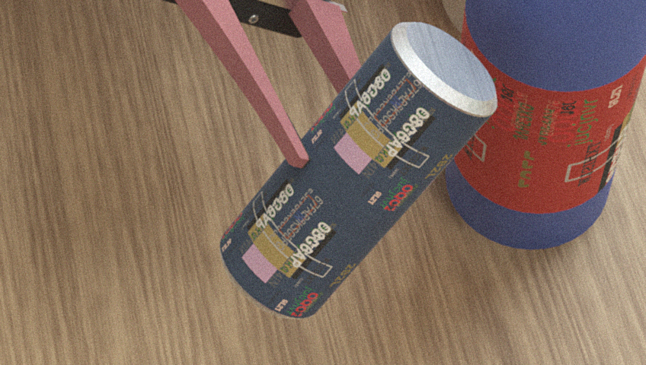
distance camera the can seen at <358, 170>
approximately 0.708 meters
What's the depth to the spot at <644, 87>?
approximately 0.974 meters
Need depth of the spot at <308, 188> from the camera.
approximately 0.720 meters
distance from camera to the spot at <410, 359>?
approximately 0.894 meters
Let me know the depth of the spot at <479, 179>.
approximately 0.885 meters
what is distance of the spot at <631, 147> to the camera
approximately 0.955 meters
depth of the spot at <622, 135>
approximately 0.861 meters
